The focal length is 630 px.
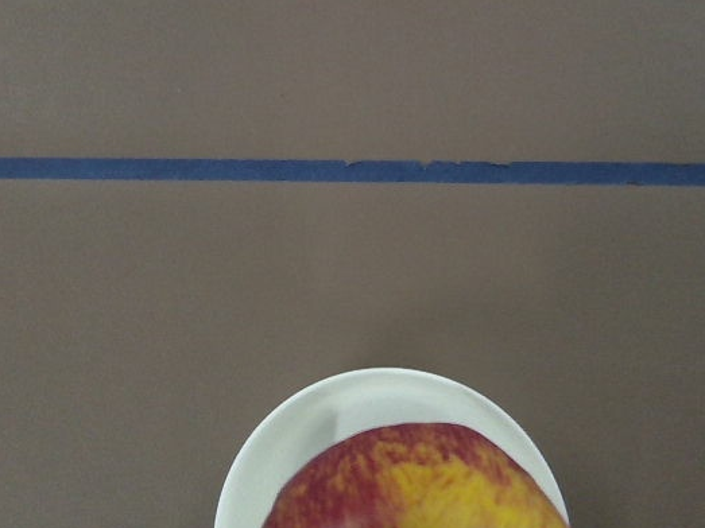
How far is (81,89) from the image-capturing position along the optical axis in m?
0.286

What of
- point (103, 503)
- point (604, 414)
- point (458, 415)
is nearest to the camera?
point (458, 415)

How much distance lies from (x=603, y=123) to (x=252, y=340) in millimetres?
176

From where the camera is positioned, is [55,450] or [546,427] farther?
[55,450]

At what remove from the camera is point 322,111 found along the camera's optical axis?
0.275 m

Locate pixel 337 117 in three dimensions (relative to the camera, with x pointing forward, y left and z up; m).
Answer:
(0.274, 0.007, 0.064)

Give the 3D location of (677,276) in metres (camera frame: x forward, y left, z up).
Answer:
(0.254, -0.133, -0.005)

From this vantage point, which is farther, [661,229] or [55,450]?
[55,450]

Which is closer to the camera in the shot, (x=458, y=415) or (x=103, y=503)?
(x=458, y=415)

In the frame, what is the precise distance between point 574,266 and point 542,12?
11.1cm

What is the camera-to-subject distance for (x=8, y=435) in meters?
0.280

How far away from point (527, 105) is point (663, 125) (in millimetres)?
57

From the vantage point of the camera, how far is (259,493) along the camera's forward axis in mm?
233

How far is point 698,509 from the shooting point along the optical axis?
24.6 centimetres

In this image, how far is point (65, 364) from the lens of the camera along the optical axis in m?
0.280

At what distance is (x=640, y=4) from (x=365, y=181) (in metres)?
0.140

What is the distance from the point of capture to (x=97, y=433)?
0.906ft

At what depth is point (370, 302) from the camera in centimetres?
26.7

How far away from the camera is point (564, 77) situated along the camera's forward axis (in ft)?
0.869

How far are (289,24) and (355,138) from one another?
0.060 metres

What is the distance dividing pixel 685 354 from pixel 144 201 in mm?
238

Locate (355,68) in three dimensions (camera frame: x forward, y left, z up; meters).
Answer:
(0.274, -0.001, 0.087)

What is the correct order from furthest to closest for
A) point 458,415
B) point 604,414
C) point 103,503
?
point 103,503
point 604,414
point 458,415
